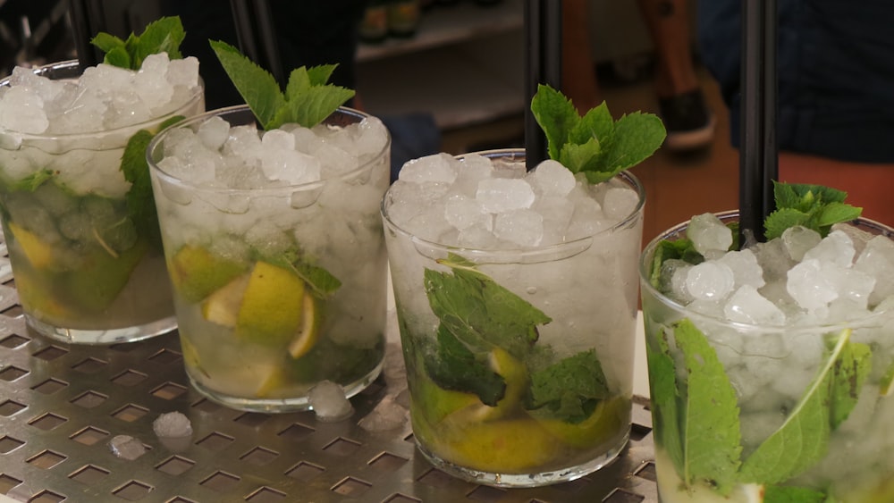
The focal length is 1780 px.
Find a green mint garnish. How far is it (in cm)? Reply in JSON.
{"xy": [707, 415], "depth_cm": 54.8}
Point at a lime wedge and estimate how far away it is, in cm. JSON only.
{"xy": [498, 445], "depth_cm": 61.0}
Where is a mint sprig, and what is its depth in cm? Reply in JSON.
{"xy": [280, 103], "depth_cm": 67.1}
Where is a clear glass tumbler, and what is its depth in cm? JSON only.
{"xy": [518, 347], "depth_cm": 59.0}
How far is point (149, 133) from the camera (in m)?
0.695
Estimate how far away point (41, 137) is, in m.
0.688
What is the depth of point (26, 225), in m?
0.715
